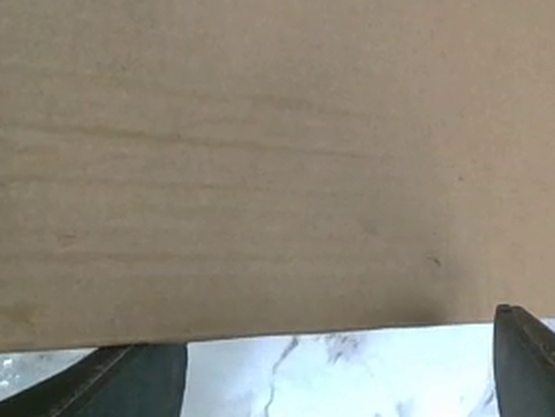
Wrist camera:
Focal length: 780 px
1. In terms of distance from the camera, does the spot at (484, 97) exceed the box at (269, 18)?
yes
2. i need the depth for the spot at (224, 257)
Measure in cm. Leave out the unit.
13.3
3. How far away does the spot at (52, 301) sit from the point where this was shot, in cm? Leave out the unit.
12.0
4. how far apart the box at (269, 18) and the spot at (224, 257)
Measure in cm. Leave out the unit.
4.1
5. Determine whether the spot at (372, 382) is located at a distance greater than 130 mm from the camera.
yes
